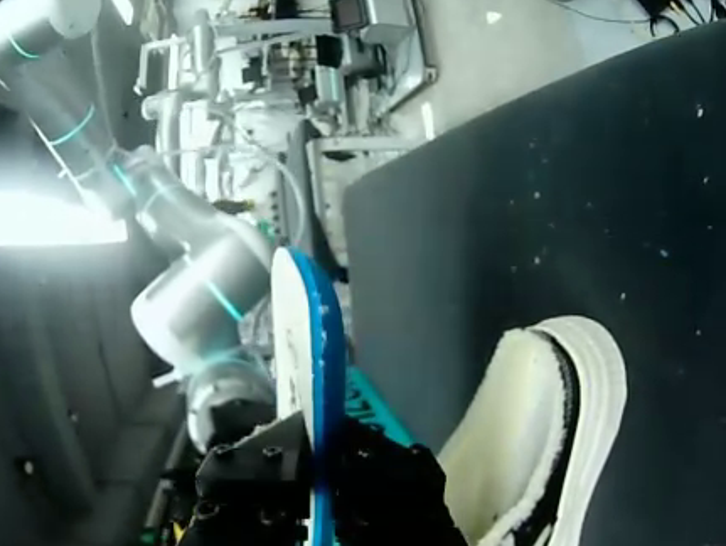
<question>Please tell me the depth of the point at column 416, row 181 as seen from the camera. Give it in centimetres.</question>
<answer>The image puts the point at column 416, row 181 at a depth of 38.9 centimeters.</answer>
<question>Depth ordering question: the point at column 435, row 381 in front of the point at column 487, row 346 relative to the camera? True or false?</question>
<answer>False</answer>
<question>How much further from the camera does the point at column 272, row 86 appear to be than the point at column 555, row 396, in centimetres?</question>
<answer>With the point at column 555, row 396 set to zero depth, the point at column 272, row 86 sits at 314.8 centimeters.</answer>
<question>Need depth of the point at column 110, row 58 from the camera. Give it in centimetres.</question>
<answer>Along the camera's viewing axis, the point at column 110, row 58 is 318.8 centimeters out.</answer>
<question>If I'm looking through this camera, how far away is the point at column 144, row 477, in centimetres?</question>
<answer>The image puts the point at column 144, row 477 at a depth of 289.3 centimeters.</answer>
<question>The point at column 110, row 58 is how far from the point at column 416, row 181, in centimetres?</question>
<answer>As the crow flies, the point at column 416, row 181 to the point at column 110, row 58 is 516.3 centimeters.</answer>
